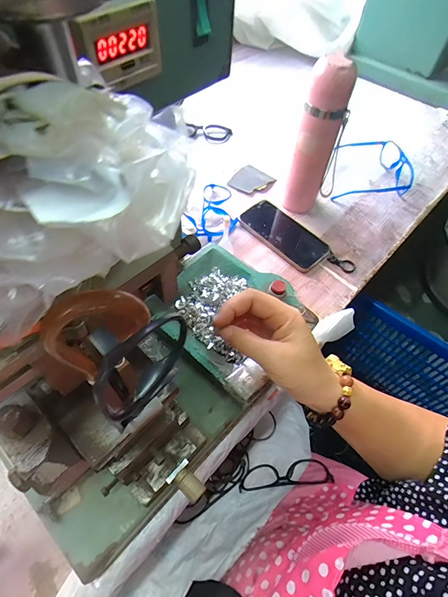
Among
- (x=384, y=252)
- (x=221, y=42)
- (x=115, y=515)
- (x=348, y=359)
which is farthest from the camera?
(x=348, y=359)

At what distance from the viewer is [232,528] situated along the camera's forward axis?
18.62 inches

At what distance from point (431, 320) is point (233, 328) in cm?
141.3

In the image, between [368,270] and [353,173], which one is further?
[353,173]

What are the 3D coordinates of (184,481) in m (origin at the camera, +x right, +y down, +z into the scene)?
(-0.037, 0.171, 0.313)

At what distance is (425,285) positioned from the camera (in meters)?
1.537

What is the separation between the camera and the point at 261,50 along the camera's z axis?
1015 mm

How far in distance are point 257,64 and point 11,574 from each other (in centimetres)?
127.0

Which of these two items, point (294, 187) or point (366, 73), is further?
point (366, 73)

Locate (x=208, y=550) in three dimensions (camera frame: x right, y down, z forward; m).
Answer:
(-0.021, 0.343, 0.455)

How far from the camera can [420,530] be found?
0.796 feet

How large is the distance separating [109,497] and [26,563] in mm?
110

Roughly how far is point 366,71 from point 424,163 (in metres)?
0.476

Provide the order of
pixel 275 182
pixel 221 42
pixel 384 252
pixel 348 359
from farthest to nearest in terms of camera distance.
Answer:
1. pixel 348 359
2. pixel 275 182
3. pixel 384 252
4. pixel 221 42

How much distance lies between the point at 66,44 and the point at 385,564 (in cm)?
33.4

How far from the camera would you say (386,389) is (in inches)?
46.17

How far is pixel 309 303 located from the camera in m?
0.525

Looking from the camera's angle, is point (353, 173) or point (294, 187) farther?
point (353, 173)

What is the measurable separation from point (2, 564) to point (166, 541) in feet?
0.766

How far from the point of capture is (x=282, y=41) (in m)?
0.993

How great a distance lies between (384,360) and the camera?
42.59 inches

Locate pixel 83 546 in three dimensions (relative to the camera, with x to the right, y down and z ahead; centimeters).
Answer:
(-13.0, 23.0, 31.0)

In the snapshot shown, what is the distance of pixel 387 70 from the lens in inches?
37.91
